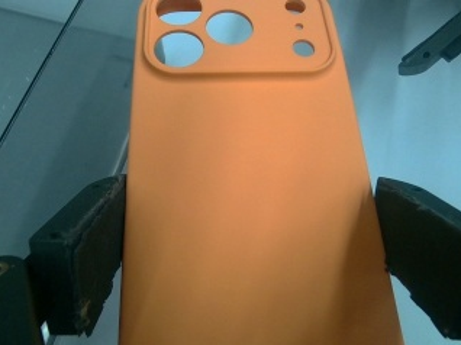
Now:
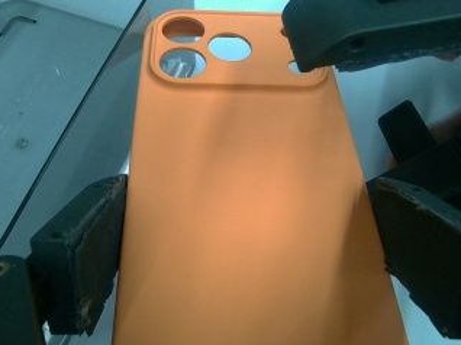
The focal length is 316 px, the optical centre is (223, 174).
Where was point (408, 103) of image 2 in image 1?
moved
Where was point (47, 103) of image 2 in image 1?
[7, 114]
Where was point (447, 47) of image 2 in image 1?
moved
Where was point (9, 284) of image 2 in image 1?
on the gripper
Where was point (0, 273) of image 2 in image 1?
on the gripper
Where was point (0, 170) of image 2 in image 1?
out of view
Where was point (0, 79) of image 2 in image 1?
out of view
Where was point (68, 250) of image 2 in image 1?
on the gripper
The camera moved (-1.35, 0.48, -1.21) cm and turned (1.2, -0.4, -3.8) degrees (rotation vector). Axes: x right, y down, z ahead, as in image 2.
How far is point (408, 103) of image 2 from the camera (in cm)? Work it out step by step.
Match in image 1: it moved, so can't triangulate
Depth by eye ≈ 15.7 cm
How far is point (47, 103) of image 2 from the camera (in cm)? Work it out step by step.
Match in image 1: (7, 114)
Lens distortion: small
With the camera's turn undone = (7, 114) rotated by (-1.2, 0.4, 3.8) degrees = (15, 107)
Shift in x = 15 - 47 = -32 px
Pixels from centre = 15 - 223 = -208 px
Depth = (focal length × move right - pixels from centre × move ahead) / shift = (316 × (-1.35) - (-208) × (-1.21)) / (-32) = (-426.6 - 251.68) / (-32) = -678.28 / (-32) = 21.2 cm
